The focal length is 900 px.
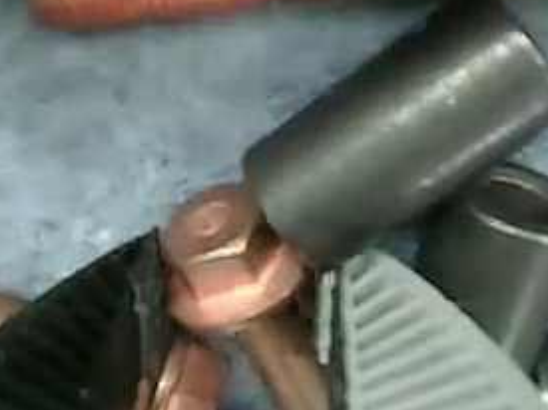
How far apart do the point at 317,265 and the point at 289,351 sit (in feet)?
0.054

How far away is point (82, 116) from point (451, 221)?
4.6 centimetres

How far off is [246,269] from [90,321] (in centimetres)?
1.9

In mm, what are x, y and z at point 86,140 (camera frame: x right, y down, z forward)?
(-23, -8, 111)

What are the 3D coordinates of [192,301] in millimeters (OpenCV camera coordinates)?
(-10, 12, 112)

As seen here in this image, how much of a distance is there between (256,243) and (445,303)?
0.023 metres

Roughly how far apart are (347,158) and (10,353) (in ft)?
0.143

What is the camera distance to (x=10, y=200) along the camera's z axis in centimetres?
11.6

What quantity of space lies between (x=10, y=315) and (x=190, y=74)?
0.118 ft

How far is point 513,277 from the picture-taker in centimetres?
10.6

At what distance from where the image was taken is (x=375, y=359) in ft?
0.324

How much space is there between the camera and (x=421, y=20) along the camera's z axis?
0.102 m

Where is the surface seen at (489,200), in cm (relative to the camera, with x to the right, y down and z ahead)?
(2.5, -0.1, 10.6)

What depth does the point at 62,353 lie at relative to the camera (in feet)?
0.335

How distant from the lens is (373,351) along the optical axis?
0.100m

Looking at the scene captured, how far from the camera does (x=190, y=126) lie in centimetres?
11.1

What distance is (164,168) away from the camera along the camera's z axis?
0.114 metres

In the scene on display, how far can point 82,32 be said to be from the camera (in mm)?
103
